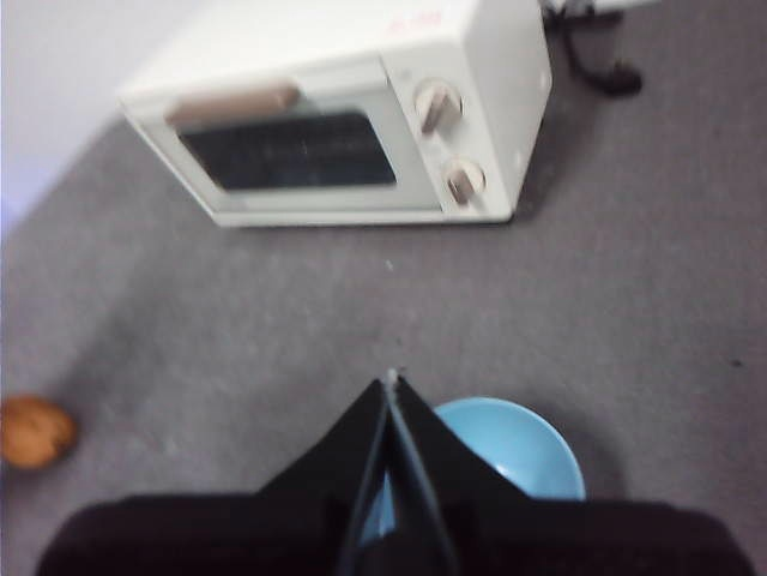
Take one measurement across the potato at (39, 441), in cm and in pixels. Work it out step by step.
True size ≈ 6.7 cm
Edges: (39, 396), (39, 468)
Size in the image = 468 − 396 = 72 px
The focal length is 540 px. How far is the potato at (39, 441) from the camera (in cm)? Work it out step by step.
Depth = focal length × true size / size in the image = 540 × 6.7 / 72 = 50.2 cm
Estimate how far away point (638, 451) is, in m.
0.35
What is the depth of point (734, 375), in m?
0.36
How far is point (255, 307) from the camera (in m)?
0.56
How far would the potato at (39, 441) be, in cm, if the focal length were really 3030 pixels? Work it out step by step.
Depth = focal length × true size / size in the image = 3030 × 6.7 / 72 = 282.0 cm
